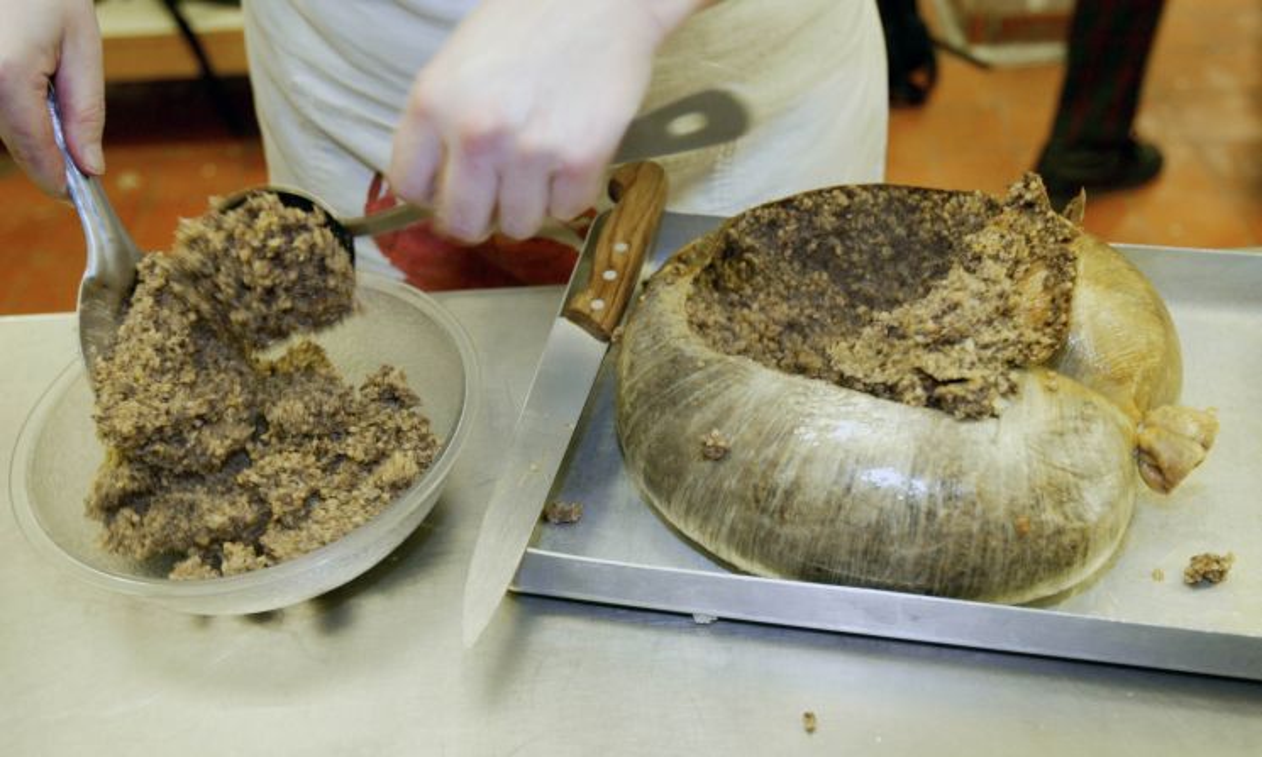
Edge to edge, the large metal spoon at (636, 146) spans 74 millimeters.
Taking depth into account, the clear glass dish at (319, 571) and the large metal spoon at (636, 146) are 302 millimeters apart.
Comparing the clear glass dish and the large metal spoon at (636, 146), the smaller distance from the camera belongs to the clear glass dish.
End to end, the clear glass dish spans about 235 millimeters.
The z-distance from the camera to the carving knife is 727 millimeters.
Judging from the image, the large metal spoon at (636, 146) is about 307 millimeters long.
